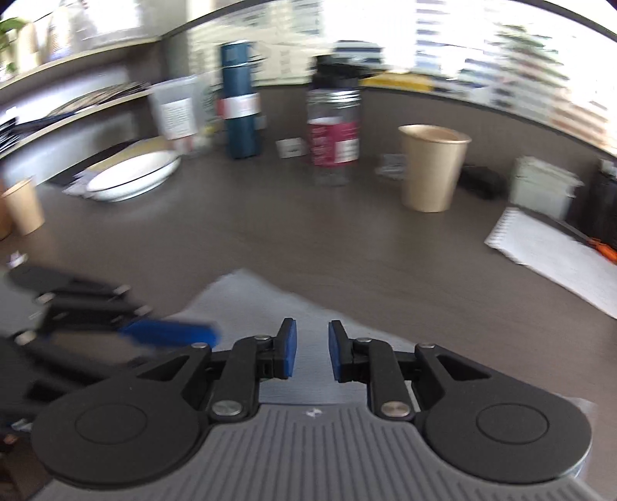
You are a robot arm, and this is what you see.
[request] Tell me the distance from the viewpoint to pixel (468, 336).
Options: 297 millimeters | 111 millimeters | 67 millimeters | 181 millimeters
[reply] 181 millimeters
[request] Which is nearest the camera out of pixel (549, 265) and pixel (99, 384)?
Options: pixel (549, 265) | pixel (99, 384)
[reply] pixel (99, 384)
[request] Please tell me the depth of pixel (289, 476) as seen from the camera.
Options: 10 millimeters | 38 millimeters | 5 millimeters | 19 millimeters
[reply] 38 millimeters
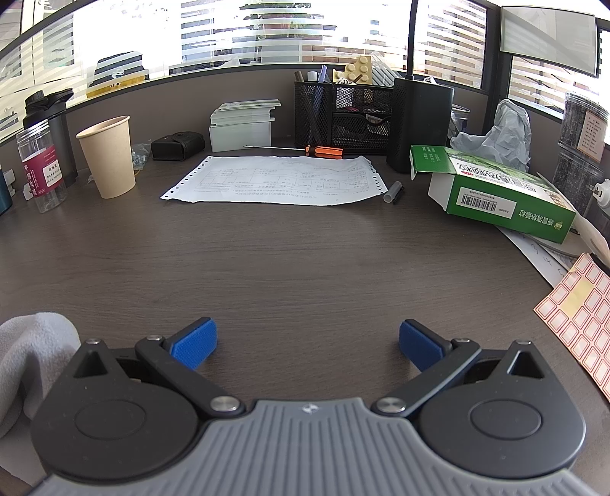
[request] Tell me the distance from the viewpoint to pixel (424, 70).
Options: 418 millimeters | 3235 millimeters | 826 millimeters | 1635 millimeters
[reply] 418 millimeters
[request] Which is nearest the camera out of pixel (542, 332) and pixel (420, 340)?
Options: pixel (420, 340) | pixel (542, 332)
[reply] pixel (420, 340)
[request] Please tell me the depth of pixel (392, 332) as seen from the camera.
Options: 156 millimeters | 342 millimeters
[reply] 156 millimeters
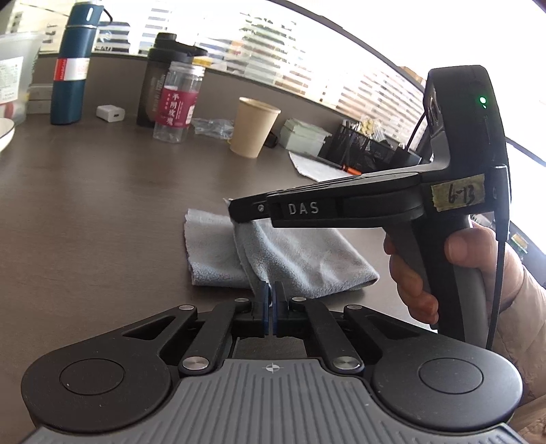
[request] Tell me the distance from the viewpoint to pixel (364, 152).
Options: 291 millimeters | 1289 millimeters | 613 millimeters
[reply] 613 millimeters
[request] Which is nearest the camera out of pixel (175, 25) and pixel (429, 143)?
Options: pixel (175, 25) | pixel (429, 143)
[reply] pixel (175, 25)
[request] Please tell me the depth of pixel (190, 212) as seen from the camera.
Options: 986 millimeters | 482 millimeters | 116 millimeters | 236 millimeters
[reply] 236 millimeters
